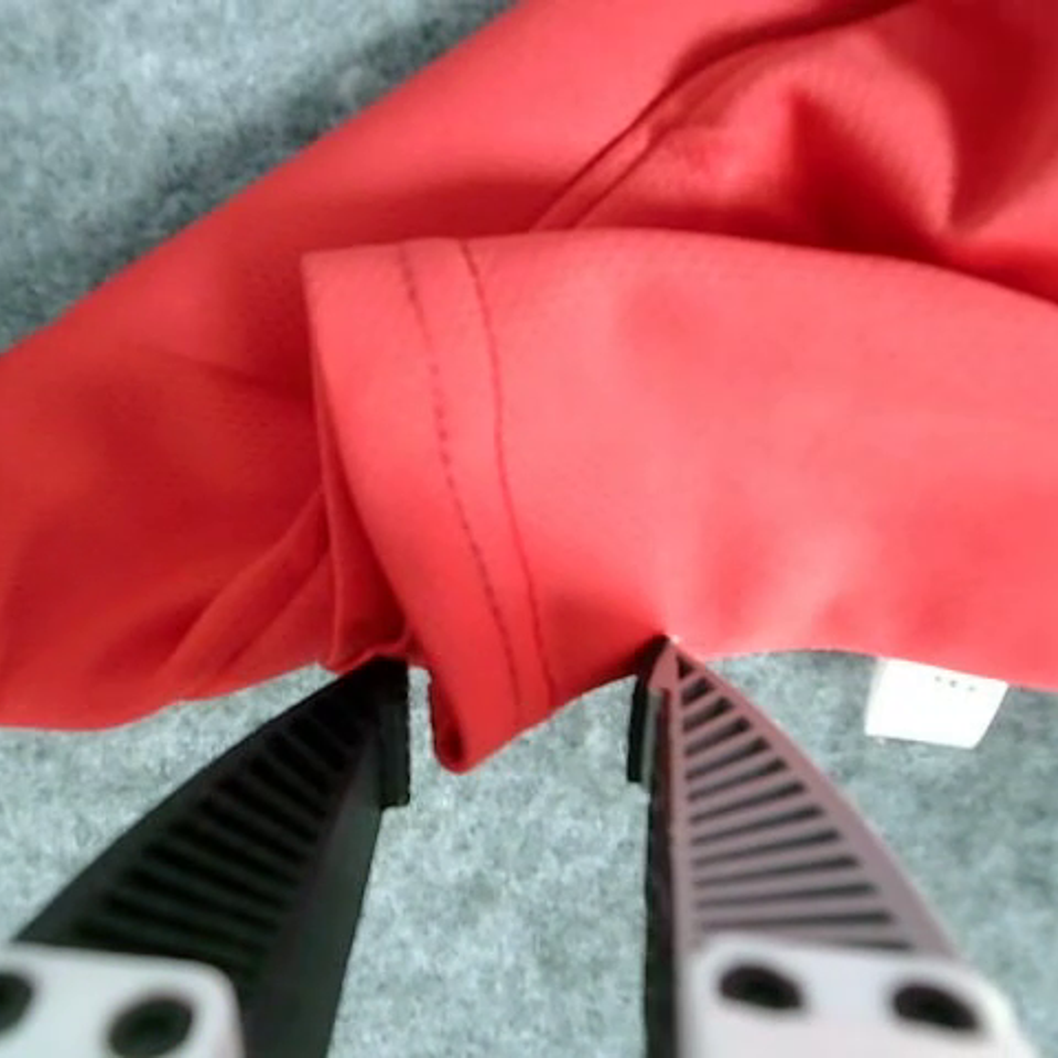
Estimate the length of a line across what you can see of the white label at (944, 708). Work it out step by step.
Physical size ≈ 1.8 cm
Opposite edges: (869, 696), (993, 716)
Size in pixels = √((993 − 869)² + (716 − 696)²) = 126 px
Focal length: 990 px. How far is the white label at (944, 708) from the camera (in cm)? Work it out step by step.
Distance from the camera = focal length × physical size ÷ size in pixels = 990 × 1.8 ÷ 126 = 14.1 cm
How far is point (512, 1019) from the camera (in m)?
0.160
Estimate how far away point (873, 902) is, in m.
0.083
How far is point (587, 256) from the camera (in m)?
0.112
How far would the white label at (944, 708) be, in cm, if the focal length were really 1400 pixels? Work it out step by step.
Distance from the camera = focal length × physical size ÷ size in pixels = 1400 × 1.8 ÷ 126 = 20.0 cm
